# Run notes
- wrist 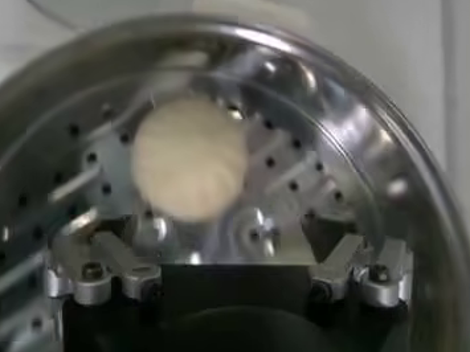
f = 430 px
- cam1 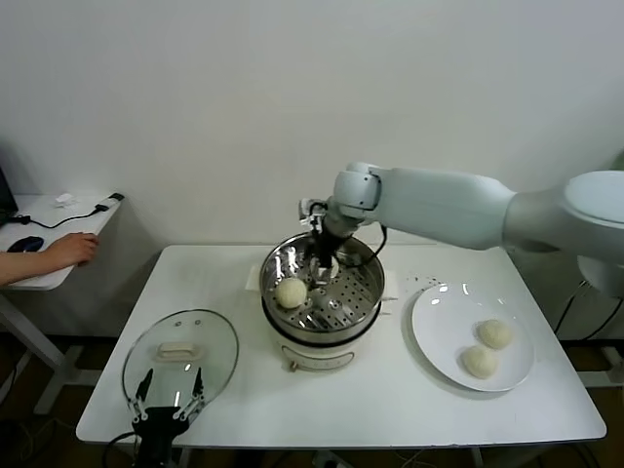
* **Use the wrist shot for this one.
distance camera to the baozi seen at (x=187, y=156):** 253 millimeters
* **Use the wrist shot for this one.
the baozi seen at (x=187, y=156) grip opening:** 74 millimeters
